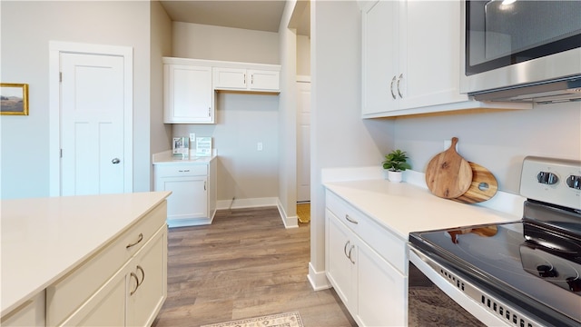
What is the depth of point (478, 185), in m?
1.223
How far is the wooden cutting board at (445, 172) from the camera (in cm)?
136.5
